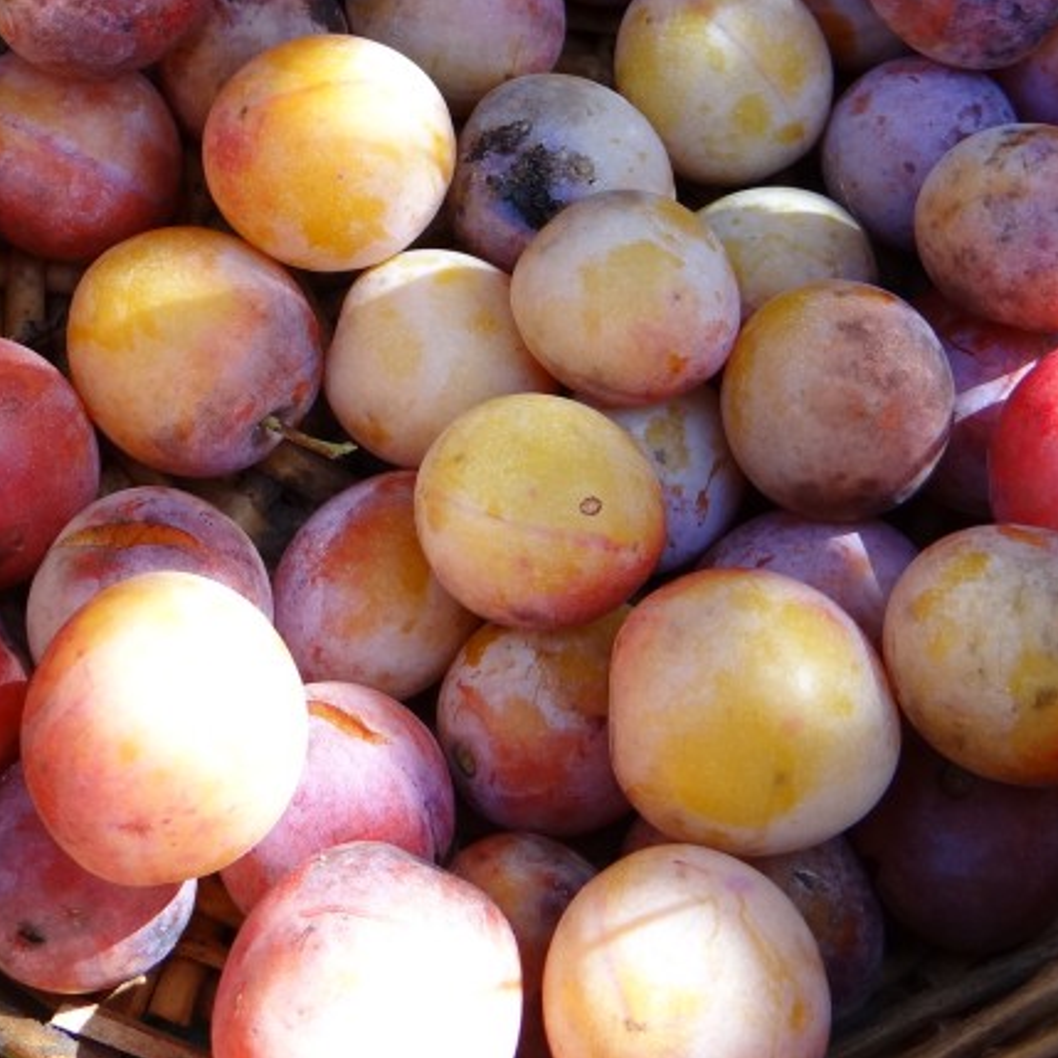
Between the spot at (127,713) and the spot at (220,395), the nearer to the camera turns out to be the spot at (127,713).
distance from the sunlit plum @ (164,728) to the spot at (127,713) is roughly 0.5 cm
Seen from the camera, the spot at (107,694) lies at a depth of 32.1 cm.
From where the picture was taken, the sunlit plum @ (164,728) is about 31.8 cm away.
